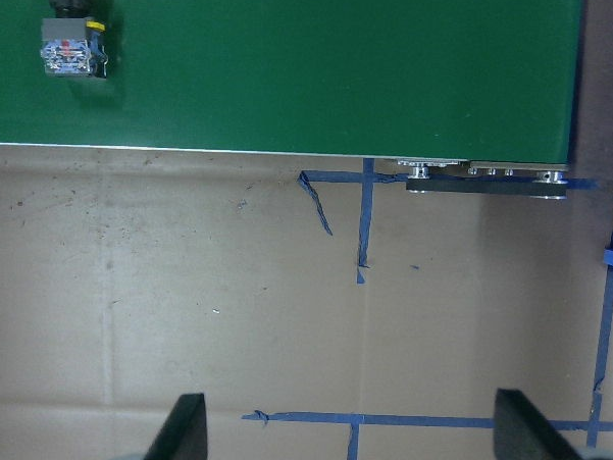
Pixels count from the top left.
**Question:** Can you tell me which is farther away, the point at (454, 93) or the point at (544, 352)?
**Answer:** The point at (544, 352)

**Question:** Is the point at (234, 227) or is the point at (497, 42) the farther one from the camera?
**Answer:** The point at (234, 227)

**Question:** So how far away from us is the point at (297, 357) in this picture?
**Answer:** 18.4 inches

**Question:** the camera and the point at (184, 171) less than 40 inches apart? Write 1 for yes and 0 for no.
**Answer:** 1

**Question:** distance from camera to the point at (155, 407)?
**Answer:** 18.8 inches

